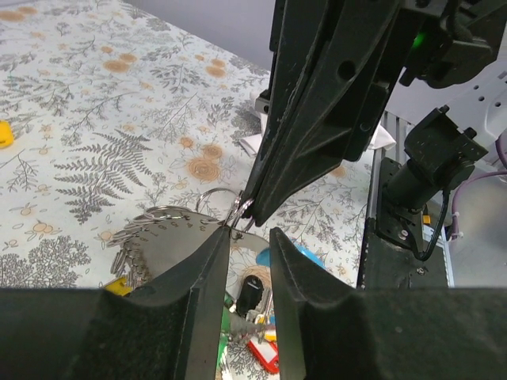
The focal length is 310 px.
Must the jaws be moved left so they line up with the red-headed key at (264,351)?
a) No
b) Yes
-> a
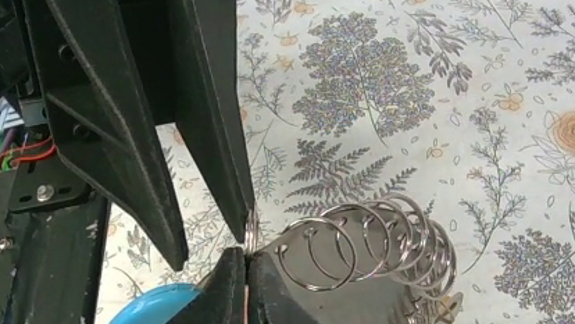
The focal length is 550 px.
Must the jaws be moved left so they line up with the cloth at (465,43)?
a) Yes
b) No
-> b
